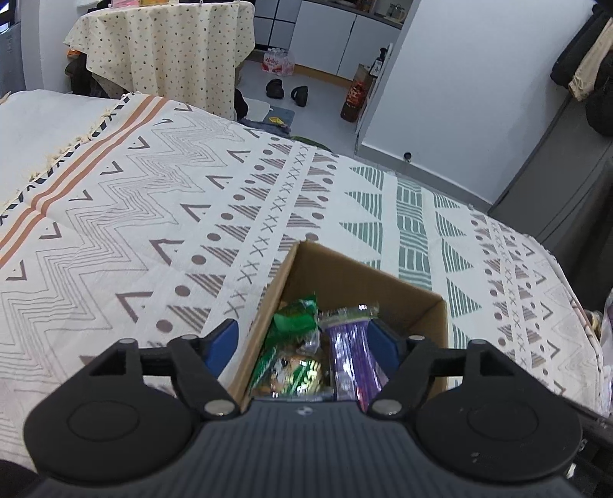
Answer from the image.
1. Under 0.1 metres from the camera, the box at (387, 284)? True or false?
False
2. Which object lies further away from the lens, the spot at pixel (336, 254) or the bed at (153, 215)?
Comparing the spot at pixel (336, 254) with the bed at (153, 215), the object at greater depth is the bed at (153, 215).
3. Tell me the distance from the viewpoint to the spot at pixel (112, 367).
The camera is separated from the spot at pixel (112, 367) by 0.075 metres.
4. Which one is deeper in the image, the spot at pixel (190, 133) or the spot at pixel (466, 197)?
For the spot at pixel (466, 197) versus the spot at pixel (190, 133), the deeper object is the spot at pixel (466, 197).
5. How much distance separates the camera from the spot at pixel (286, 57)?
From the viewpoint of this photo, the spot at pixel (286, 57) is 1.977 metres away.
